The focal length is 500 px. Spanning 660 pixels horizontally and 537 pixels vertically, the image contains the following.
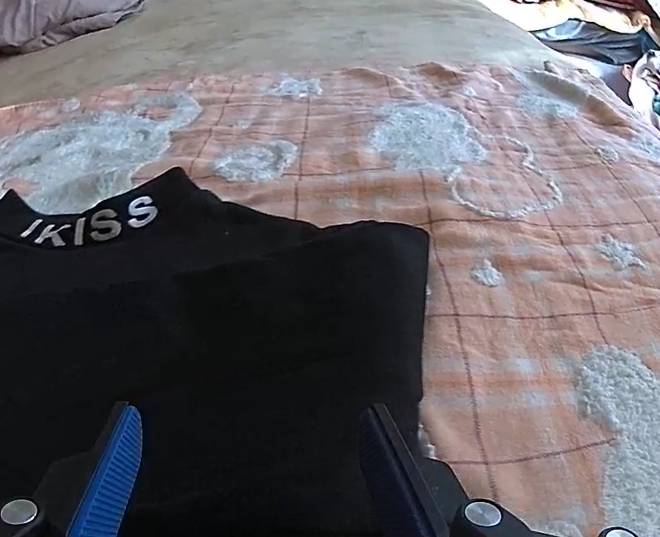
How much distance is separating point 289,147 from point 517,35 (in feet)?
1.750

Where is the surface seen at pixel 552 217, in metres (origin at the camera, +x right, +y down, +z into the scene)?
(0.143, -0.033, 0.297)

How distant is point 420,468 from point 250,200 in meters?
0.247

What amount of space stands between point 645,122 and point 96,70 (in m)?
0.717

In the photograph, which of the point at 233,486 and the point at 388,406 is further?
the point at 388,406

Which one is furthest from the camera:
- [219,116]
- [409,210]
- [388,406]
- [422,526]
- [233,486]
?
[219,116]

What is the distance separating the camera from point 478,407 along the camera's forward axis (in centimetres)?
19.1

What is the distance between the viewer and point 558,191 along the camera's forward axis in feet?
1.061

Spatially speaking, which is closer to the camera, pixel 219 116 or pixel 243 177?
pixel 243 177

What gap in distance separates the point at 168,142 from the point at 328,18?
0.506m

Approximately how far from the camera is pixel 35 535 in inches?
2.45

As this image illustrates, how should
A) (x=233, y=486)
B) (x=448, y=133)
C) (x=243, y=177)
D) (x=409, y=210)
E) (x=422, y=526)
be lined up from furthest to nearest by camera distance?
(x=448, y=133) → (x=243, y=177) → (x=409, y=210) → (x=233, y=486) → (x=422, y=526)

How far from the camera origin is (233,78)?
1.737 feet

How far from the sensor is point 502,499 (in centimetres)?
15.6

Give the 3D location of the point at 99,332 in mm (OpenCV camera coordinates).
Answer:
(-106, 29, 213)

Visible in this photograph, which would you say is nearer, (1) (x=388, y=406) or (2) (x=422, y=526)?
(2) (x=422, y=526)

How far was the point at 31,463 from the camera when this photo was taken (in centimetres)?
15.4

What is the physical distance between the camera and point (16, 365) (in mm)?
192

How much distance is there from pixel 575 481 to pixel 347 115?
0.346 m

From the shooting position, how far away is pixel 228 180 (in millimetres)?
338

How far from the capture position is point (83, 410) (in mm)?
179

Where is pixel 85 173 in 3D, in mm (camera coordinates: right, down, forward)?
(-193, -79, 361)

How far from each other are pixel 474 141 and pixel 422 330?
226 mm
